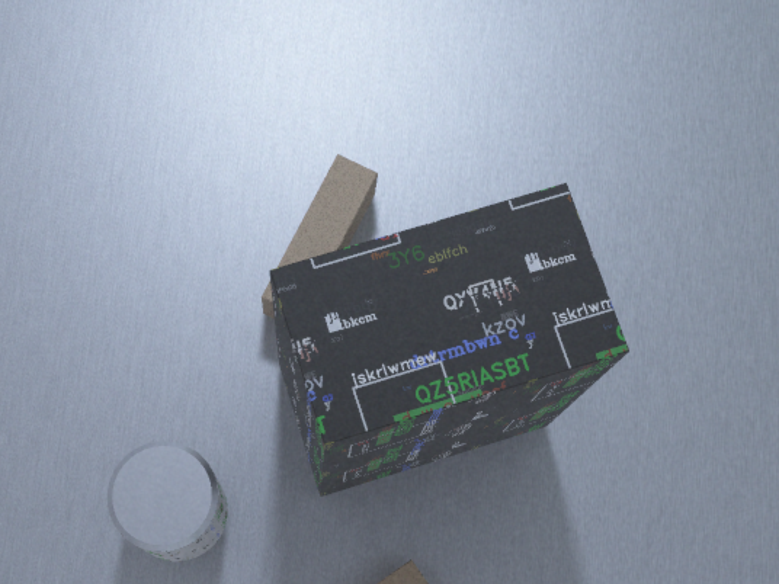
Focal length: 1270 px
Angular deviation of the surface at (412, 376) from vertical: 90 deg
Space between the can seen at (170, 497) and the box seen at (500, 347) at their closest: 2.7 inches
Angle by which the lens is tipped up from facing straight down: 16 deg
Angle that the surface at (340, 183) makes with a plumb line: 90 deg
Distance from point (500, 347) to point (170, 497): 10.2 inches
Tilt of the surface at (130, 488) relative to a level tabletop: 0 deg
